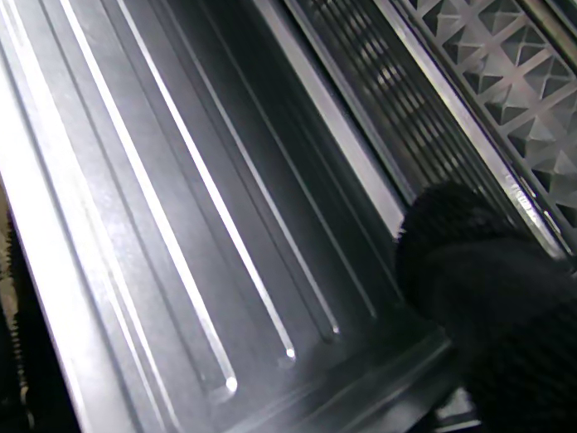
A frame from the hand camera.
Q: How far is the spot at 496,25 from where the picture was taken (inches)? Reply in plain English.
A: Its depth is about 9.8 in.
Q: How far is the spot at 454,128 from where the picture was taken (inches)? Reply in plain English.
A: Its depth is about 10.2 in.
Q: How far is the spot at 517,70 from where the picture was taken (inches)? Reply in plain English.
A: Its depth is about 9.5 in.
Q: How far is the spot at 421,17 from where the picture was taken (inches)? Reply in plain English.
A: Its depth is about 10.7 in.
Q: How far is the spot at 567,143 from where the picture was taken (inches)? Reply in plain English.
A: Its depth is about 9.1 in.
